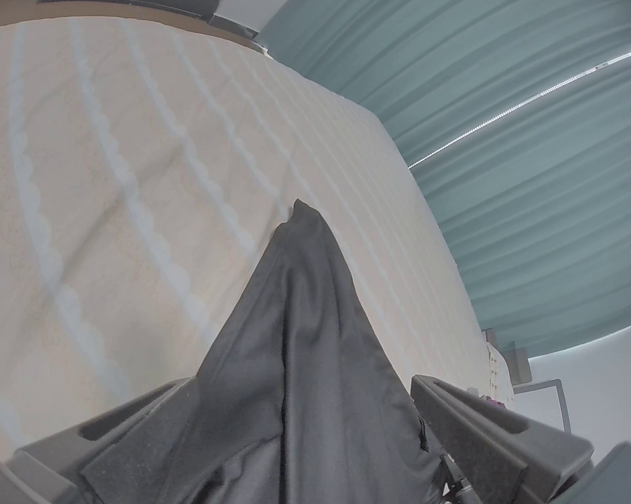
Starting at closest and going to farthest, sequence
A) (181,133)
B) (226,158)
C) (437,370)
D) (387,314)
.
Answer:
(181,133) < (226,158) < (387,314) < (437,370)

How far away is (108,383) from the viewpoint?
98mm

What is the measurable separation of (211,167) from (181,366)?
191 mm

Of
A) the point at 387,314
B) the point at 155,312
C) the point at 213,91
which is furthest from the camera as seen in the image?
the point at 387,314

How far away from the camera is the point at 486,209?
1.24 meters

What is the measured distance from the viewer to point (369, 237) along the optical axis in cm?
42.4

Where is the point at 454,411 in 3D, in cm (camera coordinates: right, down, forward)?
(4.6, 5.1, 5.9)

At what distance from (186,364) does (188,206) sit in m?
0.13

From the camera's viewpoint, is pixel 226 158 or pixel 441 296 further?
pixel 441 296

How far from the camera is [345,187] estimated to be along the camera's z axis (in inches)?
17.19

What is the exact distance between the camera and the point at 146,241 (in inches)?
5.95

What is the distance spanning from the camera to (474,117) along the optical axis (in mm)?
1089

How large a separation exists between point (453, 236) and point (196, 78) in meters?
1.56

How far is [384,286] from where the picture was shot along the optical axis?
1.302 feet

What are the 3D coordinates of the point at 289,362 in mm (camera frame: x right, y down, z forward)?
(-22, 95, 184)

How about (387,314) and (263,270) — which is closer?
(263,270)

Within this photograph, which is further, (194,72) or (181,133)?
(194,72)

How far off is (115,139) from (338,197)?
328 millimetres

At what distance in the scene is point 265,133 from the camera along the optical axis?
319 millimetres

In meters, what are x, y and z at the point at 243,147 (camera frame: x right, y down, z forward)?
(-0.089, -0.132, 0.271)

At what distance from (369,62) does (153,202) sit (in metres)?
1.69

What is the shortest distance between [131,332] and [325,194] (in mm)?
318

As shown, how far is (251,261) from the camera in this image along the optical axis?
0.22 m
